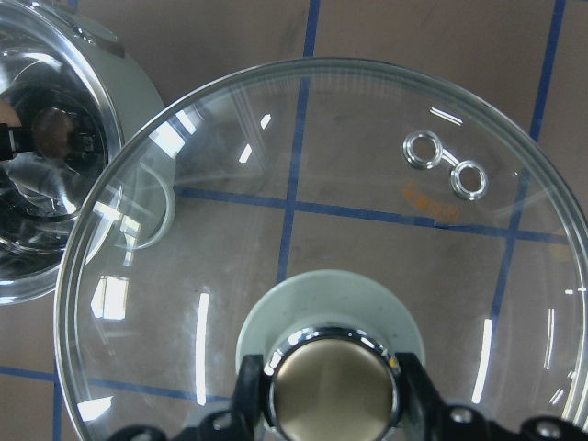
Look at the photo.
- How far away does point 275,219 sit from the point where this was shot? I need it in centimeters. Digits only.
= 43.8
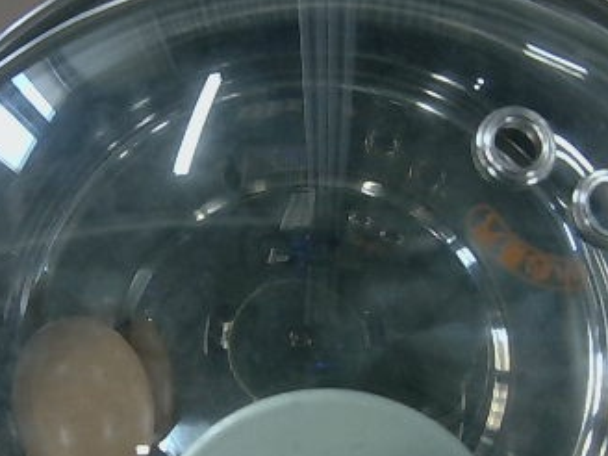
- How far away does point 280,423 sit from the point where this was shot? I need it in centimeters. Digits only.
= 16.1
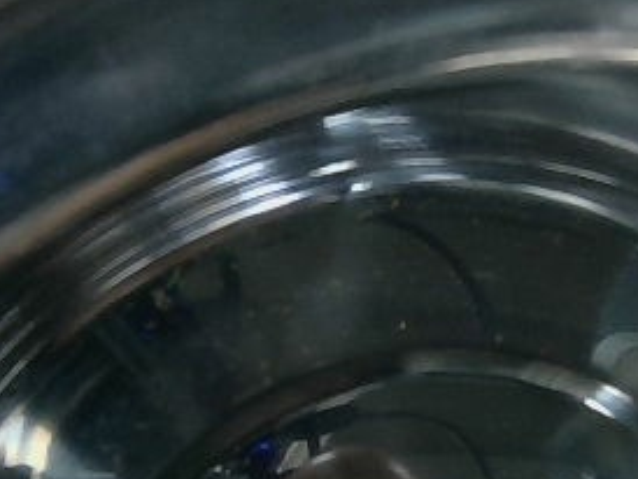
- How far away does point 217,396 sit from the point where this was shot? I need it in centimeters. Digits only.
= 18.3
